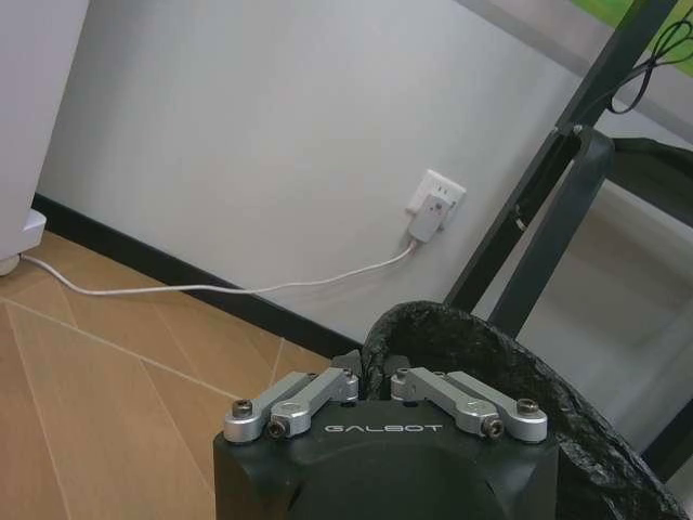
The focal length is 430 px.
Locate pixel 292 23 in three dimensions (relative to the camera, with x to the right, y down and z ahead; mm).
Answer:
(-91, -410, 709)

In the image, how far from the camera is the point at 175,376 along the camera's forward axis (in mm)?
641

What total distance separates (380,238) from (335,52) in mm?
338

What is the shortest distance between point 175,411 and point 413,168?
0.556 metres

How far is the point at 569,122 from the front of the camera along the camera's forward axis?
62.4cm

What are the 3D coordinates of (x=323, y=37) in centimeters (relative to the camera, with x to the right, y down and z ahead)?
(-4.1, -38.9, 71.5)

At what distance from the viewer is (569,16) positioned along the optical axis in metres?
0.704

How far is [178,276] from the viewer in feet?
2.759

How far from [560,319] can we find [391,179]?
1.504 feet

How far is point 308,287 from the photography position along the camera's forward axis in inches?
33.86

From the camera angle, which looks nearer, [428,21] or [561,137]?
[561,137]

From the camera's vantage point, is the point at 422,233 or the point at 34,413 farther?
the point at 422,233

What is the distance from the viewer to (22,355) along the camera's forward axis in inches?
21.29

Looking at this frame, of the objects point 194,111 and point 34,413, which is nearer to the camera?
point 34,413

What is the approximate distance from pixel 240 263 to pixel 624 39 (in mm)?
725

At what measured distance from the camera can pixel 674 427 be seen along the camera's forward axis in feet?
2.697

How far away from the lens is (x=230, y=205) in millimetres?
807

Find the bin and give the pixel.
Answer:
(509, 363)
